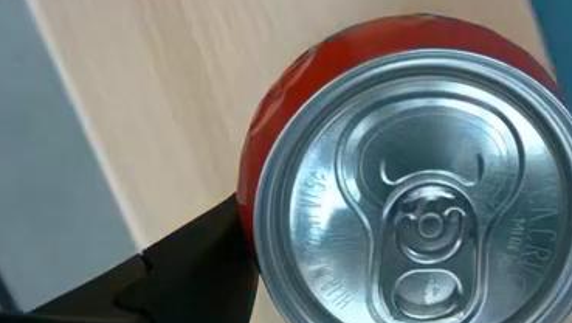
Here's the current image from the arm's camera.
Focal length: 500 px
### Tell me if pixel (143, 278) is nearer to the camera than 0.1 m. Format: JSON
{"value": true}

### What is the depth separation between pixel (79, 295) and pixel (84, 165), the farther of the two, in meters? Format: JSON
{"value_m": 1.352}

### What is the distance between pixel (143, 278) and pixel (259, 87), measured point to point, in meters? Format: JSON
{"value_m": 0.152}

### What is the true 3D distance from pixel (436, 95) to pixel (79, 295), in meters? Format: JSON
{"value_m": 0.056}

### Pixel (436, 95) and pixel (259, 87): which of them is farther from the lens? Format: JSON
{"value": "pixel (259, 87)"}

